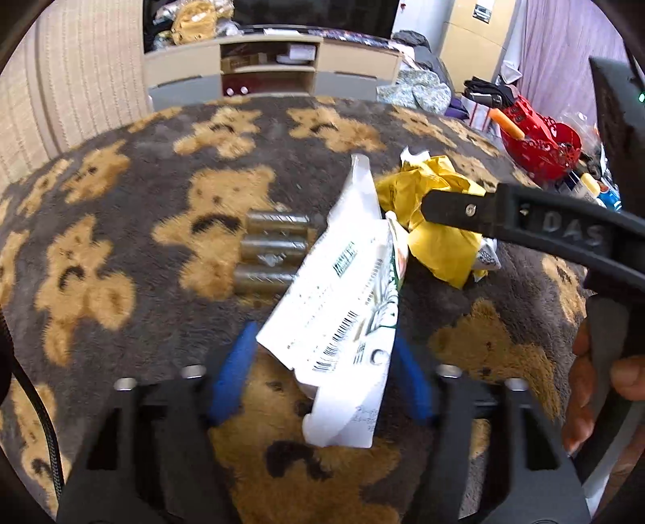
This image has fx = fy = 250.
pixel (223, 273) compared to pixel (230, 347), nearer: Pixel (230, 347).
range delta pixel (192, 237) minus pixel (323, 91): -1007 mm.
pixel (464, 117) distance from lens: 1143 mm.
